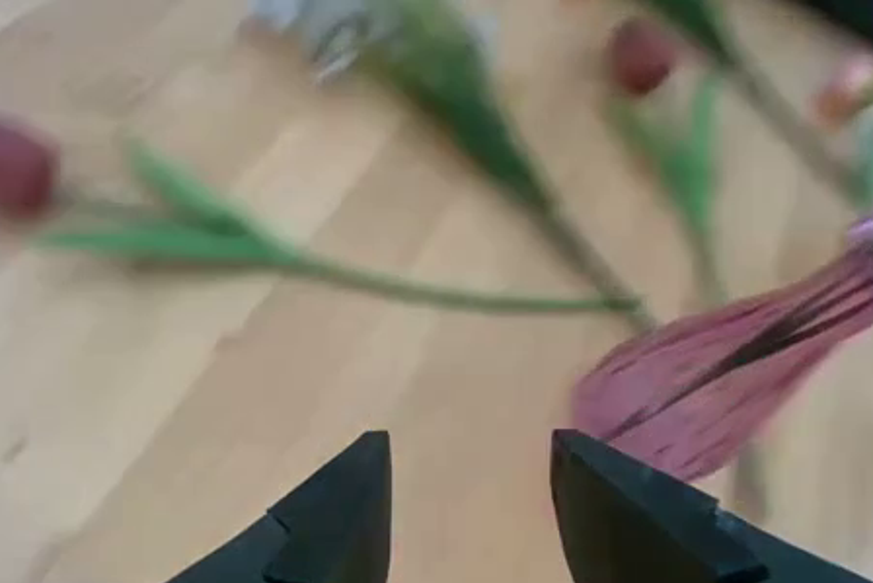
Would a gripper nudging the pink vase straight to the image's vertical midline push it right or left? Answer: Left
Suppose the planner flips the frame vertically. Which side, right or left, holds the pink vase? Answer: Right
